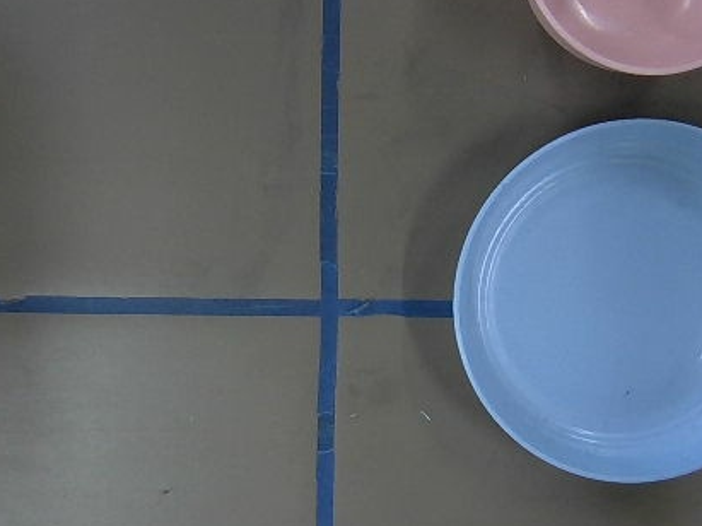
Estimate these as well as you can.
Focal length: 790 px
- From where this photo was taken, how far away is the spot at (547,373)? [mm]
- 464 millimetres
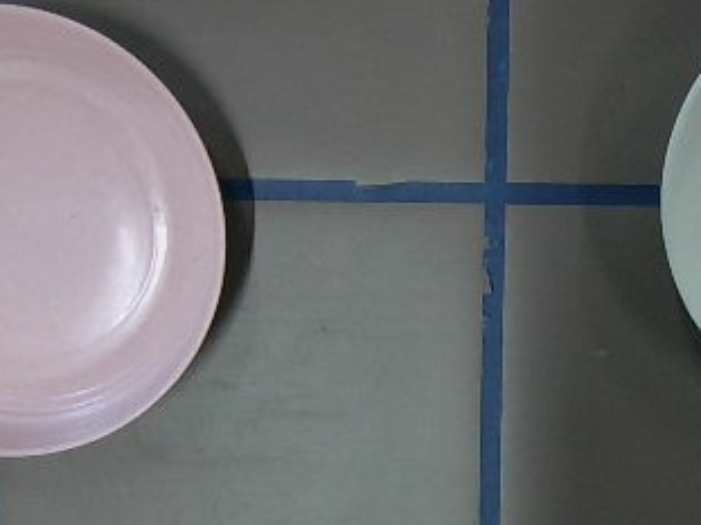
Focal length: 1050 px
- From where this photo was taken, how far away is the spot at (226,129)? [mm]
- 498 millimetres
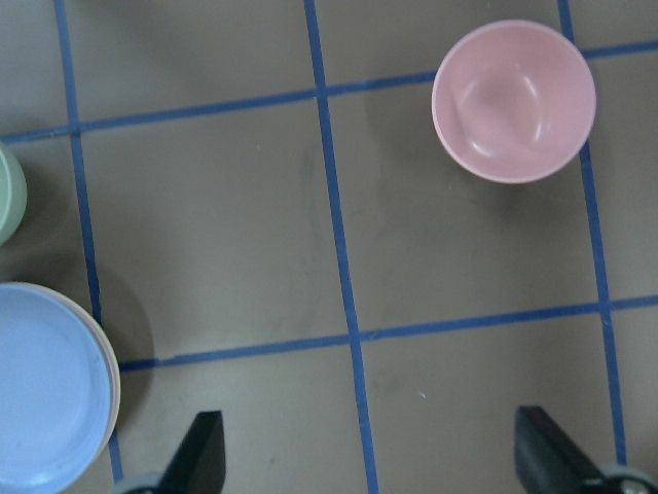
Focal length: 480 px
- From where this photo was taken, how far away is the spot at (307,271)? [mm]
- 460 millimetres
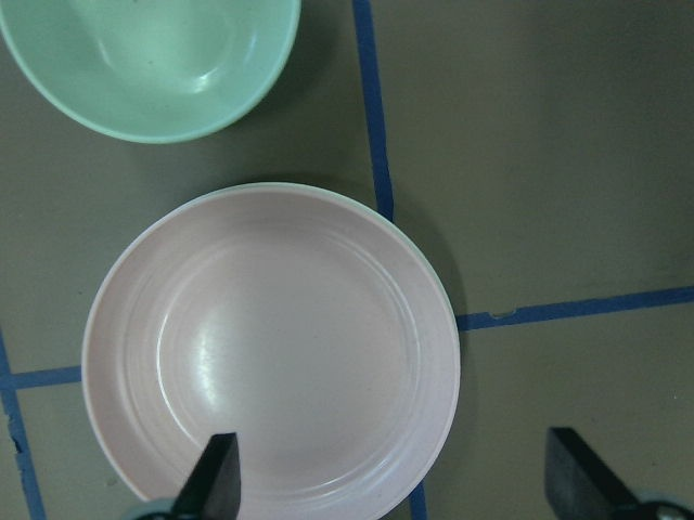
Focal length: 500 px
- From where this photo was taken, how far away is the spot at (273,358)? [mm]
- 304 millimetres
